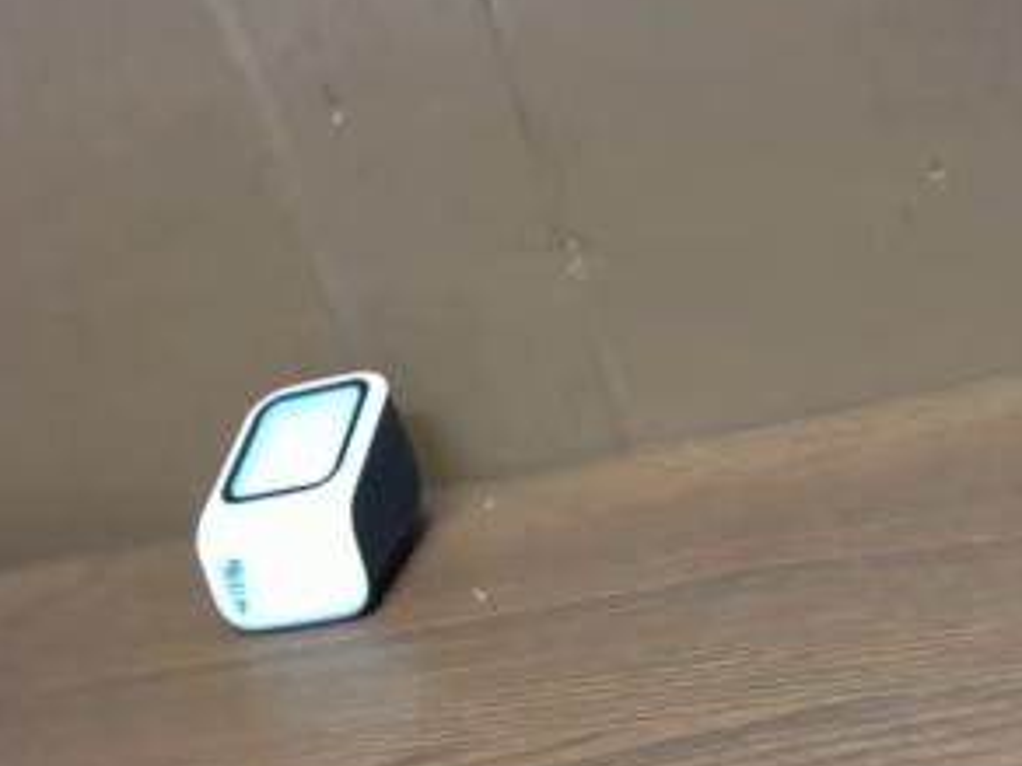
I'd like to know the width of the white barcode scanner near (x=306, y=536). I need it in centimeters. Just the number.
12.1
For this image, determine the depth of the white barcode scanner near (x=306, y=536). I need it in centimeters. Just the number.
55.5
